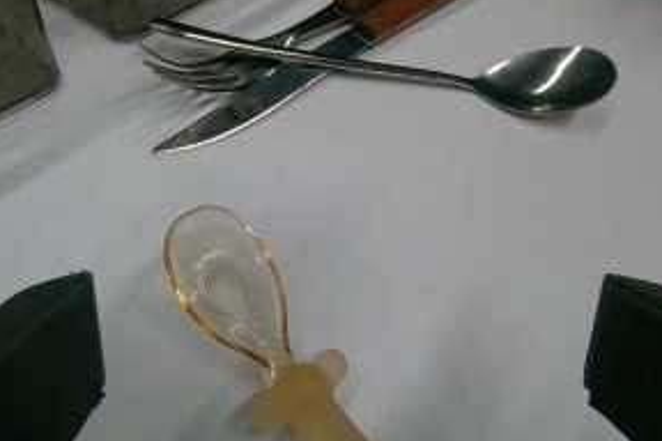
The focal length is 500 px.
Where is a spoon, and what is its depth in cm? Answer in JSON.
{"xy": [221, 272], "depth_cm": 14.5}
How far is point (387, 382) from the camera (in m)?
0.130
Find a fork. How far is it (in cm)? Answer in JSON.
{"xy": [233, 67], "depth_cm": 19.7}
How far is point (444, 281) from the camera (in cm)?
15.1
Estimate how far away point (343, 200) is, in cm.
16.5
